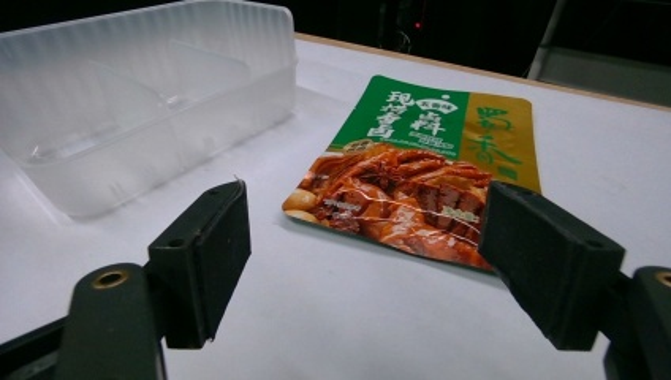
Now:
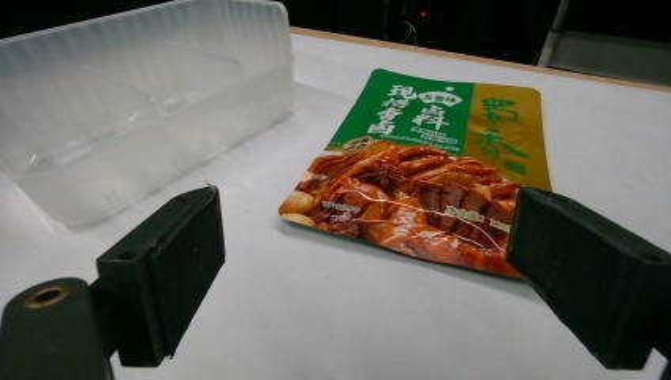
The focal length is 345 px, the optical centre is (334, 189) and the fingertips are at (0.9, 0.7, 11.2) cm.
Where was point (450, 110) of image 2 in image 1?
[446, 116]
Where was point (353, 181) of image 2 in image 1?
[354, 181]
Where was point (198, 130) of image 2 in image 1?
[203, 128]
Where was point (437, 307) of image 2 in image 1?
[434, 301]
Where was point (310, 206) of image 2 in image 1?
[313, 204]
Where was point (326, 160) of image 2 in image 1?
[328, 161]
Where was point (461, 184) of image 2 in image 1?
[457, 186]
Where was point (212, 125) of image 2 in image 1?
[217, 124]
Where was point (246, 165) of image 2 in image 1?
[248, 163]
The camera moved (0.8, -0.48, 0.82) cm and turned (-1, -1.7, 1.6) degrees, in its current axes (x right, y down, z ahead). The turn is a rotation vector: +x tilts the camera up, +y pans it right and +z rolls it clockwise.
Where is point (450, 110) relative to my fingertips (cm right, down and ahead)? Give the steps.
In image 1: (446, 116)
Lens distortion: small
Without the rotation = (446, 116) rotated by (1, 1.7, -1.6) degrees = (456, 106)
Disparity in x = 456 - 450 = 6 px, too small to triangulate
Depth by eye: about 30.7 cm
Right of the camera = (x - centre x) * depth / focal length = (450 - 334) * 30.7 / 345 = 10.3 cm
Down from the camera = (y - centre y) * depth / focal length = (110 - 189) * 30.7 / 345 = -7.0 cm
Offset = (right, down, depth) - fingertips = (10.3, -7.0, 30.7) - (0.9, 0.7, 11.2) = (9.4, -7.7, 19.5) cm
Between the fingers? no
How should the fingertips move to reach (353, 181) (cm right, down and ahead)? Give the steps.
In image 1: (354, 181)
Lens distortion: small
Without the rotation = (354, 181) rotated by (1, 1.7, -1.6) degrees = (364, 174)
Disparity in x = 364 - 353 = 11 px
Pixels from centre = 364 - 334 = 30 px
Depth = (focal length * move right - pixels from centre * move ahead) / disparity = (345 * 0.8 - 30 * 0.82) / 11 = (276 - 24.6) / 11 = 251.4 / 11 = 22.9 cm
Right of the camera = (x - centre x) * depth / focal length = (353 - 334) * 22.9 / 345 = 1.3 cm
Down from the camera = (y - centre y) * depth / focal length = (181 - 189) * 22.9 / 345 = -0.5 cm
Offset = (right, down, depth) - fingertips = (1.3, -0.5, 22.9) - (0.9, 0.7, 11.2) = (0.4, -1.2, 11.7) cm
Between the fingers? no
